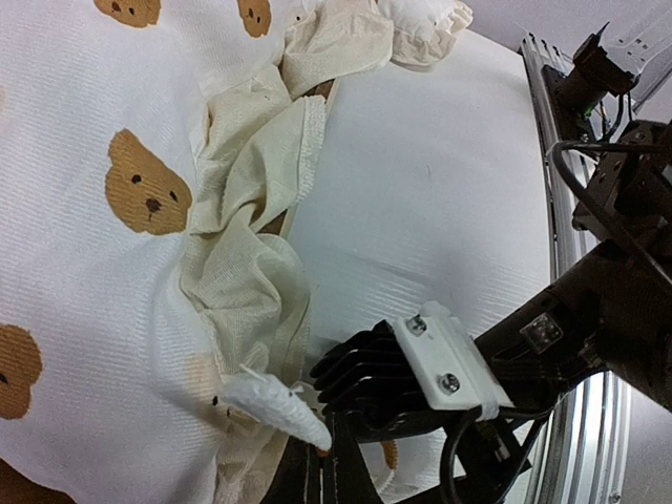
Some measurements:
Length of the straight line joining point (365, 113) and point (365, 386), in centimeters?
31.5 centimeters.
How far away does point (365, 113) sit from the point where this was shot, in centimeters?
35.7 centimeters.
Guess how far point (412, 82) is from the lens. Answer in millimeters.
399 millimeters.
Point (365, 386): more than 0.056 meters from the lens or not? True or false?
True.
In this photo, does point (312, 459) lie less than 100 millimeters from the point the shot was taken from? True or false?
True.
